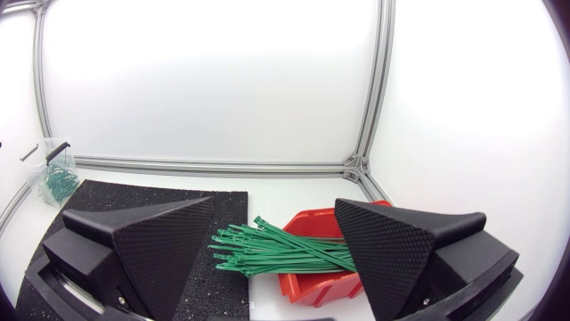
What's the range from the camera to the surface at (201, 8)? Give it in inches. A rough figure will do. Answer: About 16in
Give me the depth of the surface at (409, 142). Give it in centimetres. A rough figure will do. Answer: About 43cm
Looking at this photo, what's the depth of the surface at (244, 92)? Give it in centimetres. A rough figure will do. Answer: About 55cm
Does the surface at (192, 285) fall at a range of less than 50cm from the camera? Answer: Yep
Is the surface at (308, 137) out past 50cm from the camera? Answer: Yep
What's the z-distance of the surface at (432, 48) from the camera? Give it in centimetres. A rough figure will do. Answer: About 31cm
